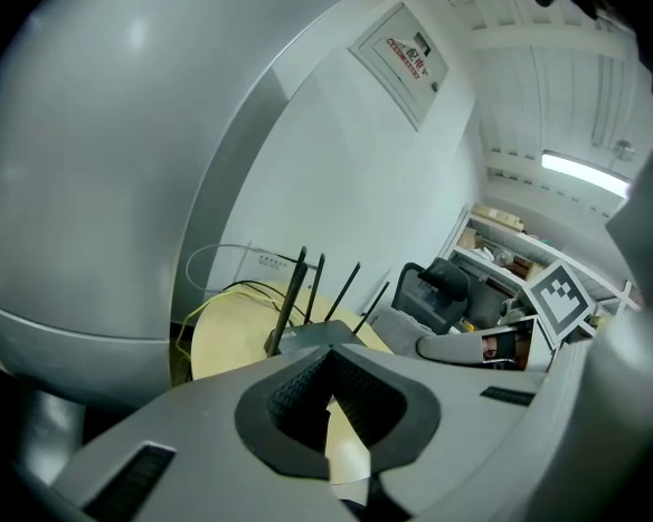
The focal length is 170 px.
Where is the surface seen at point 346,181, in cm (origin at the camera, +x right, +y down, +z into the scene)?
(7.5, -30.9, 61.5)

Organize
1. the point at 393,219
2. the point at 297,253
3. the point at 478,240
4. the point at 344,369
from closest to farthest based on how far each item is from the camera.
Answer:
the point at 344,369 → the point at 297,253 → the point at 393,219 → the point at 478,240

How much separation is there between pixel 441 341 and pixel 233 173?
1.988 feet

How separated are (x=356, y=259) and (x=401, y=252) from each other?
378 millimetres

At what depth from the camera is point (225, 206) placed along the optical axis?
470 mm

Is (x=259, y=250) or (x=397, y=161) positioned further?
(x=397, y=161)

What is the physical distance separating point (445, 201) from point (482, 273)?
133.0cm

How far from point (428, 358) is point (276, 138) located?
622mm

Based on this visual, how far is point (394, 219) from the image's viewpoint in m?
0.843

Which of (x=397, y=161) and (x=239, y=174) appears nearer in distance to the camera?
(x=239, y=174)

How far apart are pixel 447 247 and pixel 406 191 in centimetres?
141.7

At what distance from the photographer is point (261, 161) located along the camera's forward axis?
0.452 m

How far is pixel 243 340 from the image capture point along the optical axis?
1.032 feet

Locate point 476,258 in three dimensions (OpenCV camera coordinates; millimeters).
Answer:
(1663, -16, 1489)

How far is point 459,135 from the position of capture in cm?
78.8

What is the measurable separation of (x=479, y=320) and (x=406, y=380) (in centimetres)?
183.7

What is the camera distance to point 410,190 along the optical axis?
0.806 metres

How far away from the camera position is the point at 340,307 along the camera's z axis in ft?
2.224

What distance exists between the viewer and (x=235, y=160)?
0.420 m

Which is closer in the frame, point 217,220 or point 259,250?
point 217,220

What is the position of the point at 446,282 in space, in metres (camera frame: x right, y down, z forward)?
(0.730, 0.134, 0.891)

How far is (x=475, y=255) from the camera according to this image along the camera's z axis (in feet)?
4.951

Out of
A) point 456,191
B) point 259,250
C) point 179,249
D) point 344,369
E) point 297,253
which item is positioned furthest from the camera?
point 456,191
